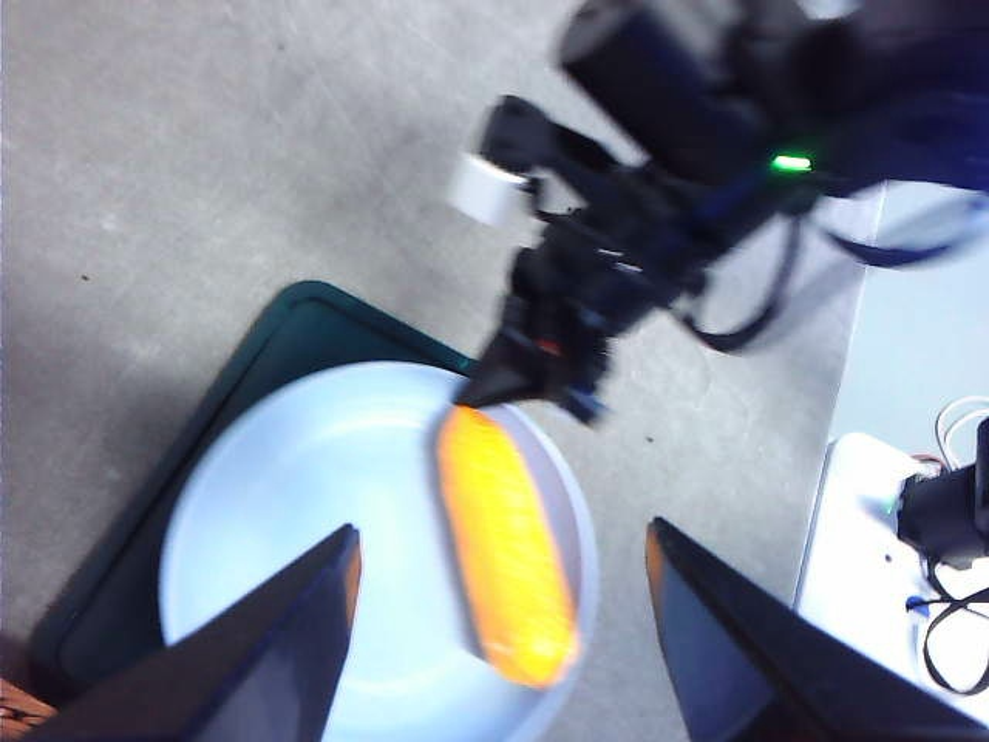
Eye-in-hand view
> From the wrist camera view, how far is the plate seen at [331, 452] from the fingertips?
The gap is 11.4 inches.
> From fingertips to the yellow-orange corn, what's the distance?
My estimate: 9.6 inches.
